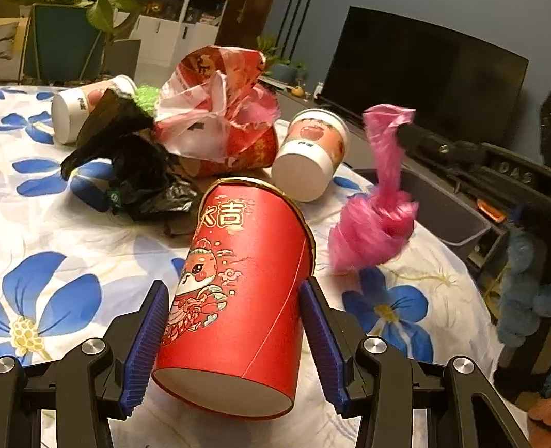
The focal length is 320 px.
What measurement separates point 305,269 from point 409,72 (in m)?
2.015

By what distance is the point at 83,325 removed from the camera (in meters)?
0.119

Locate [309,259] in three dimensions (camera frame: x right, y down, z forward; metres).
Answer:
(0.014, 0.015, 0.130)

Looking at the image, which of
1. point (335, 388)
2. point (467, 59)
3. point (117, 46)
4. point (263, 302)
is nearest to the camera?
point (335, 388)

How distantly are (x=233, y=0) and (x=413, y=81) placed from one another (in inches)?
122.37

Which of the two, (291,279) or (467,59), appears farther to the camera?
(467,59)

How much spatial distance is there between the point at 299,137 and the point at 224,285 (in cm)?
20.3

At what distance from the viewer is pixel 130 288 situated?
14.9 cm

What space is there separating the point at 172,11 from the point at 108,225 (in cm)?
490.7

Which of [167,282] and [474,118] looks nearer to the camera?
[167,282]

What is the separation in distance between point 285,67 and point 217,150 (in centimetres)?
256.5

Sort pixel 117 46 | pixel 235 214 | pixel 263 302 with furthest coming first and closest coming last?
pixel 117 46 > pixel 235 214 > pixel 263 302

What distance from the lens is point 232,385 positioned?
3.23 inches

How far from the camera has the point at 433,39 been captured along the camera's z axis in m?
1.503

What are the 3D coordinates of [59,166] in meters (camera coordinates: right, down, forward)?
(-0.173, -0.046, 0.207)

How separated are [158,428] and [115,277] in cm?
8.4

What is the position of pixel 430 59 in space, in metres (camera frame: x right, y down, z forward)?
(0.974, -0.965, 1.552)

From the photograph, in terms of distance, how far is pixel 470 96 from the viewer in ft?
4.621

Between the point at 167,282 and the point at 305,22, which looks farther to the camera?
the point at 305,22

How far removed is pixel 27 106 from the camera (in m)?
0.283

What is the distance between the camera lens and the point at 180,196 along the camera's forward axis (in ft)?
0.652

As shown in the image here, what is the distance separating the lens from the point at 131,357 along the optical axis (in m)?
0.068

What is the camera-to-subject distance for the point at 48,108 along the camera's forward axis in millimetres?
299
